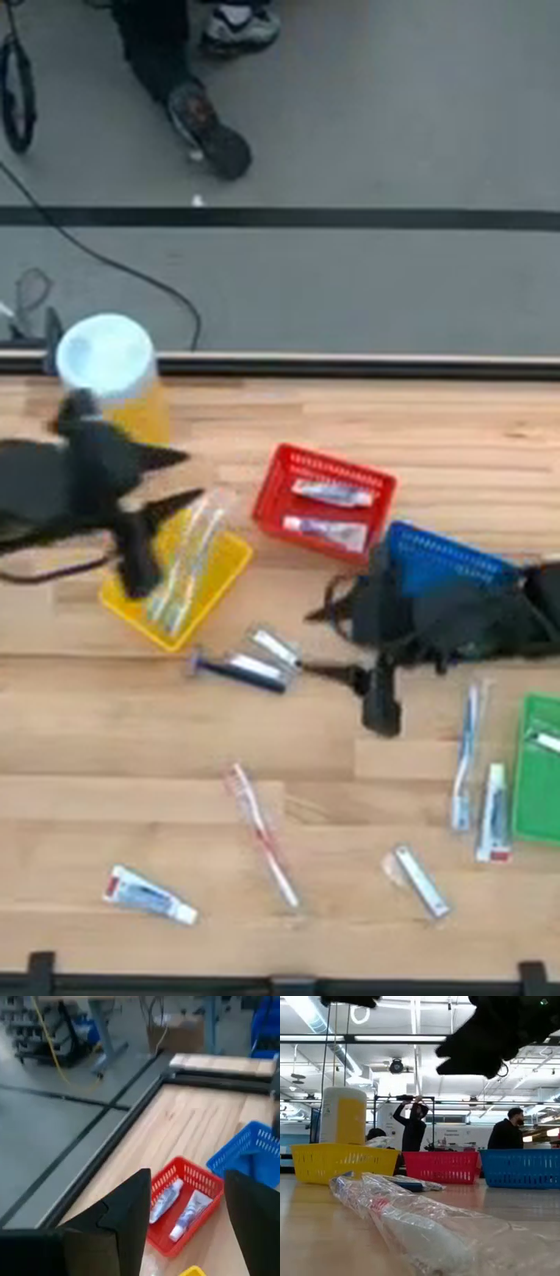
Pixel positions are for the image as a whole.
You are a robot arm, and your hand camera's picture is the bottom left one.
end effector tip to the red basket located at 176,1206 distance (millimeters)	351
